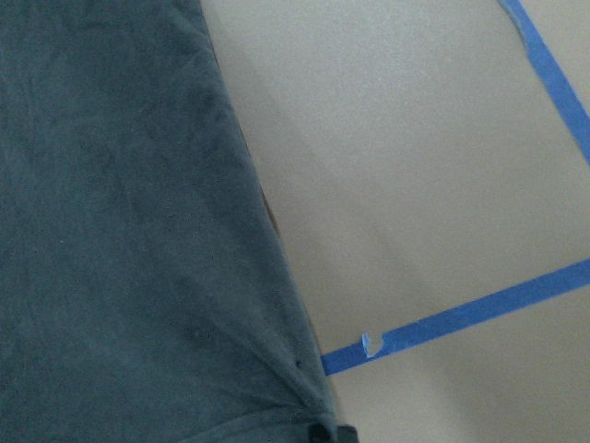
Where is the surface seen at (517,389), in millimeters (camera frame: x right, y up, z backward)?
(94, -72, -180)

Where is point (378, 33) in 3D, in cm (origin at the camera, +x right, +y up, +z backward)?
(4.4, 10.0, -22.8)

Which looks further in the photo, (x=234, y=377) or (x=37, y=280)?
(x=37, y=280)

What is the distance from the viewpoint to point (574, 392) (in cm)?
17.4

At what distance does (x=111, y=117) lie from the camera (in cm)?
26.1

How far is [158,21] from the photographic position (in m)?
0.262

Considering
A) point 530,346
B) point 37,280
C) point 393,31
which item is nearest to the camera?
point 530,346

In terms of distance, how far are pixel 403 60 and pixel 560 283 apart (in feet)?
0.427

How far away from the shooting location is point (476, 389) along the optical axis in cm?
18.5

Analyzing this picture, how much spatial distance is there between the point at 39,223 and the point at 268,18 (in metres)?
0.184

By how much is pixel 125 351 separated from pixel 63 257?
7.1 cm

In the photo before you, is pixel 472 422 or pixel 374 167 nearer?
pixel 472 422

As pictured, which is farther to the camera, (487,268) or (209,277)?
(209,277)

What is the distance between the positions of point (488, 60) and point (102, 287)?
23.4 centimetres

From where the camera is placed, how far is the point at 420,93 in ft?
0.708

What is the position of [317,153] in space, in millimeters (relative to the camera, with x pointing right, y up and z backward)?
(11, 35, -226)

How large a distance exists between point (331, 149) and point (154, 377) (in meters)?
0.147

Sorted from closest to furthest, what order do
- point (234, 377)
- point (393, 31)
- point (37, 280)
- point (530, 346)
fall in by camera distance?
point (530, 346)
point (234, 377)
point (393, 31)
point (37, 280)

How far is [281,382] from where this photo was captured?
193 millimetres

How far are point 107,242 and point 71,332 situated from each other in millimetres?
52

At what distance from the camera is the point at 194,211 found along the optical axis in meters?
0.231

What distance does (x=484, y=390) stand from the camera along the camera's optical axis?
18.4cm

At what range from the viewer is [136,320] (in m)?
0.226
